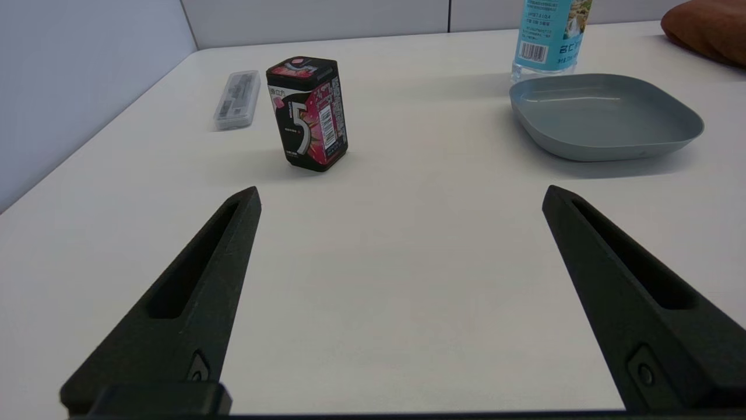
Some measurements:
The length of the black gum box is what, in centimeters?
8.9 centimeters

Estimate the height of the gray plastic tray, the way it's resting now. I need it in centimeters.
2.4 centimeters

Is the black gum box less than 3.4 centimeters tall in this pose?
no

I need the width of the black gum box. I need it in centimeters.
5.3 centimeters

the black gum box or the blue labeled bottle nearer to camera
the black gum box

